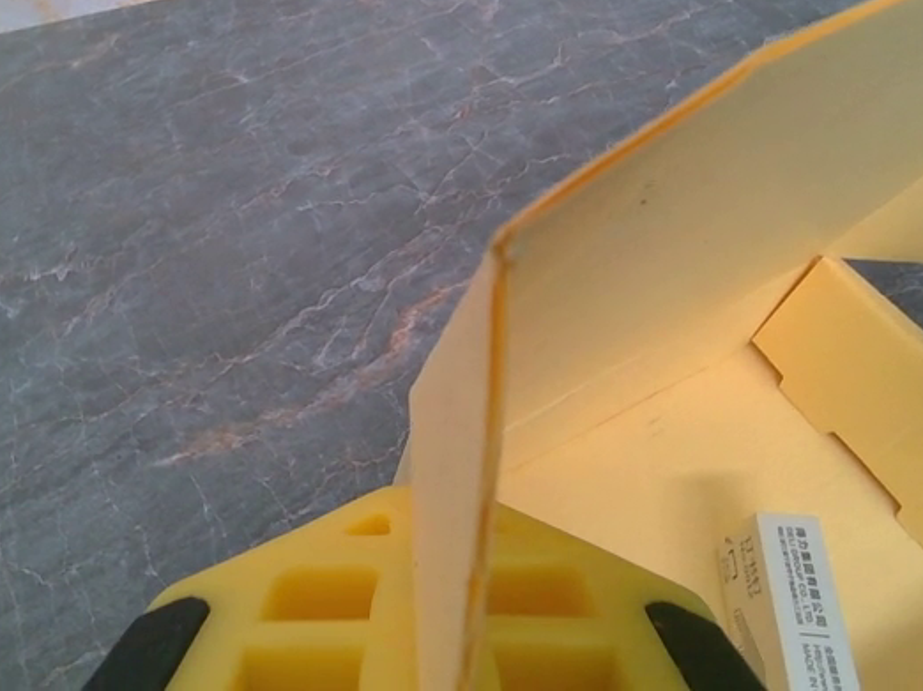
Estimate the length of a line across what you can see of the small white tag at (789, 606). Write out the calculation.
True size ≈ 2.5 cm
Opposite edges: (735, 620), (836, 595)
Size in pixels = √((836 − 735)² + (620 − 595)²) = 104 px
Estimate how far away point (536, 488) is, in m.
0.200
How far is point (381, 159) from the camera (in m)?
0.317
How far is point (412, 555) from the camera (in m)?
0.073
